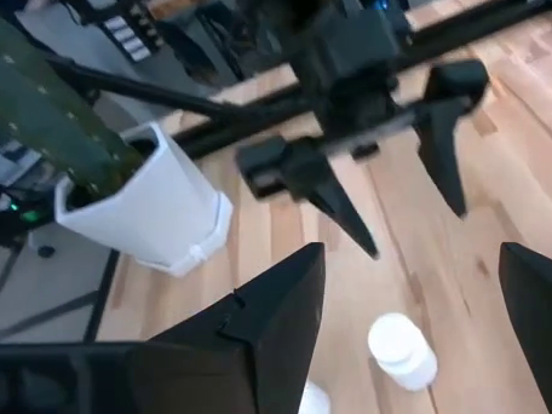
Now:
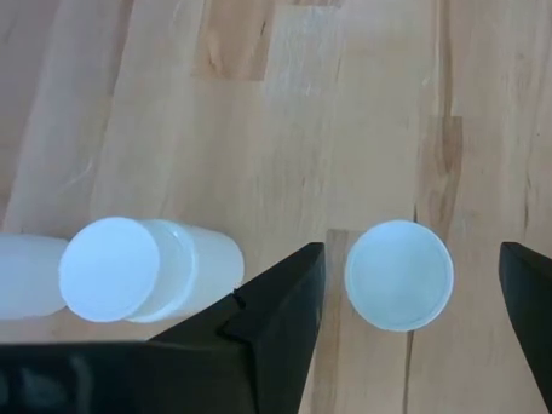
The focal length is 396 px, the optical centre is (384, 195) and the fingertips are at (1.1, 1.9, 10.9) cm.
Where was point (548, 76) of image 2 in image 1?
[450, 235]
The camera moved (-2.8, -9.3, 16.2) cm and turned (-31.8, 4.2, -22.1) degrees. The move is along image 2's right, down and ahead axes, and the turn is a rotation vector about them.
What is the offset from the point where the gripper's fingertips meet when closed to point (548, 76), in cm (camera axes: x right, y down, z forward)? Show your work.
Same point in image 1: (450, 235)
Lens distortion: small
Corrected for the turn = (450, 235) rotated by (31.8, -4.2, 22.1) degrees = (449, 28)
Disparity in x = 449 - 548 = -99 px
Pixels from centre = 449 - 384 = 65 px
Depth = (focal length × move right - pixels from centre × move ahead) / disparity = (396 × (-2.8) - 65 × 16.2) / (-99) = (-1108.8 - 1053) / (-99) = -2161.8 / (-99) = 21.8 cm
Right of the camera ≈ 9.2 cm
Down from the camera ≈ -6.6 cm
Offset = (right, down, depth) - fingertips = (9.2, -6.6, 21.8) - (1.1, 1.9, 10.9) = (8.1, -8.5, 10.9) cm
Between the fingers? no
